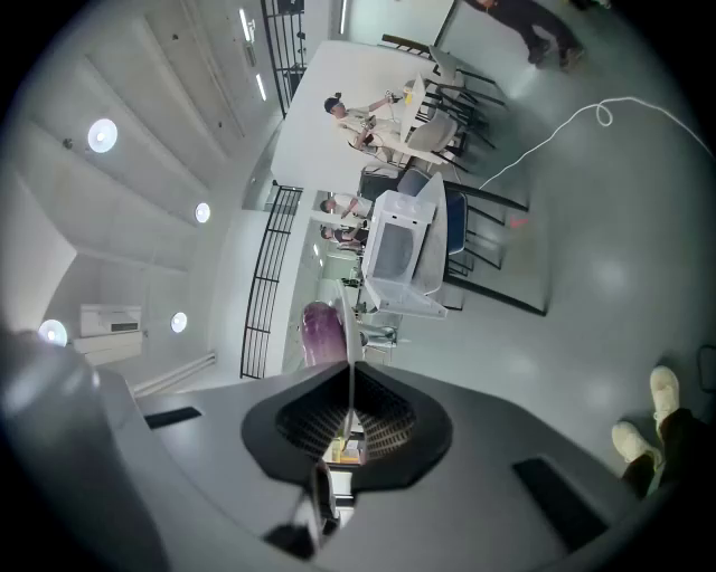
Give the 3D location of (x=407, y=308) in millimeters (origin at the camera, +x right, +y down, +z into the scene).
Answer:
(154, 76, 505)

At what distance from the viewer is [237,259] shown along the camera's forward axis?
4283 mm

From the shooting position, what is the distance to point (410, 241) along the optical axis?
2.638 feet

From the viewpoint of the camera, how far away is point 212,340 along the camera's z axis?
13.144 feet

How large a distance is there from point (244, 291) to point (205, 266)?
1.494 m

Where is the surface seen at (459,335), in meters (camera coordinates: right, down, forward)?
(0.913, 0.464, 1.350)

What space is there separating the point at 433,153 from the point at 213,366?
6.937 m

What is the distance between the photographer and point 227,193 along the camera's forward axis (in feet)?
13.401

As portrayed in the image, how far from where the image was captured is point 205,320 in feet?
12.895

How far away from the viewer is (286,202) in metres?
4.589

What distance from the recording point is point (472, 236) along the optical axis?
1.323m

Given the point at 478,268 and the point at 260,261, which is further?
the point at 260,261

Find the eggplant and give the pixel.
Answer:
(321, 334)

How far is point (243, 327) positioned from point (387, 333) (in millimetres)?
3981

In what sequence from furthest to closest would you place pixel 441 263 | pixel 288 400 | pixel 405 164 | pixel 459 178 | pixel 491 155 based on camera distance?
pixel 405 164
pixel 459 178
pixel 491 155
pixel 441 263
pixel 288 400

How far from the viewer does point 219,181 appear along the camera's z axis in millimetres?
3988

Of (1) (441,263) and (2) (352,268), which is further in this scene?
(2) (352,268)

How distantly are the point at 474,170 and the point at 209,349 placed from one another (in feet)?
23.066
